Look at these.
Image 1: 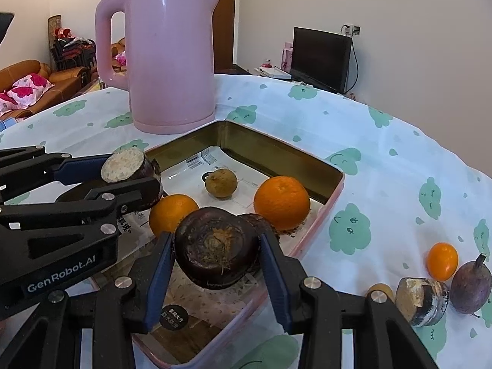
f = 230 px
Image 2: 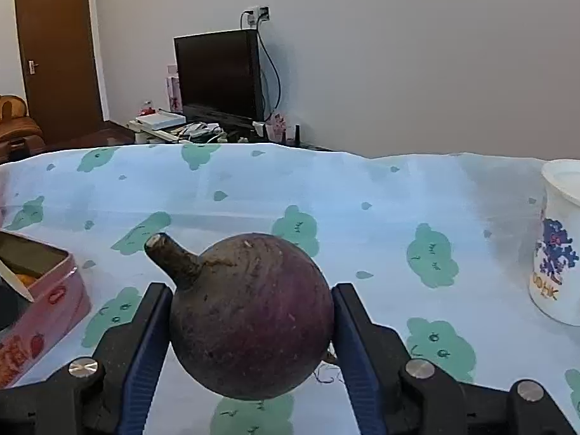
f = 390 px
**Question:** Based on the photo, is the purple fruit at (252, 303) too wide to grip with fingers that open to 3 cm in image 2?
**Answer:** yes

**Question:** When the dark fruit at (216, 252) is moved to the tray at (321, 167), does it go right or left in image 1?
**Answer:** right

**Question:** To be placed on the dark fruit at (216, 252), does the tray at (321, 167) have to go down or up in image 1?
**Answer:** down

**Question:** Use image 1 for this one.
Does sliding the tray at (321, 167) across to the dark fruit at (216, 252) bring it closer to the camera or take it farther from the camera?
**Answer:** closer

